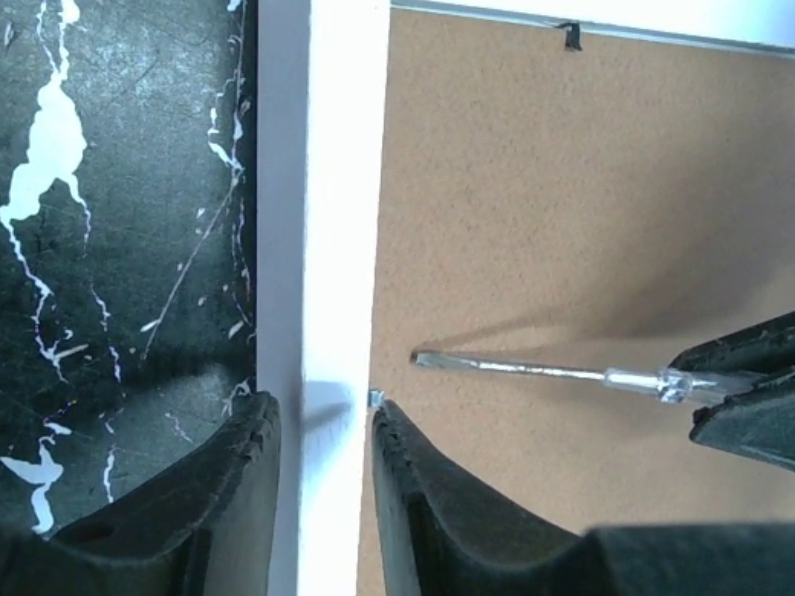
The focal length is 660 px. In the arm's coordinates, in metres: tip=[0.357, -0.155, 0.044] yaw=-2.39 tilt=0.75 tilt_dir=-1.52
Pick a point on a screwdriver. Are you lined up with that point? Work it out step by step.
Screwdriver: pixel (676, 385)
Going straight down, the gripper lands at: (315, 403)
Gap right in the image ≈ 0.100 m
Gap up in the image ≈ -0.007 m, after correcting for the viewing angle (in raw pixels, the point is above the landing spot)
Image right, in the arm's axes = (cos(yaw), sin(yaw)) = (cos(-2.39), sin(-2.39)) = (-0.731, -0.683)
Image up, in the arm's axes = (-sin(yaw), cos(yaw)) = (0.683, -0.731)
Move = gap right * image right + gap up * image up = 0.100 * (-0.731, -0.683) + (-0.007) * (0.683, -0.731) = (-0.078, -0.063) m
Target = tip + move = (0.357, -0.155) + (-0.078, -0.063) = (0.279, -0.218) m
Distance to move = sqrt((-0.078)^2 + (-0.063)^2) = 0.100 m
Lined up (within 0.02 m)? 0.100 >= 0.02, so no
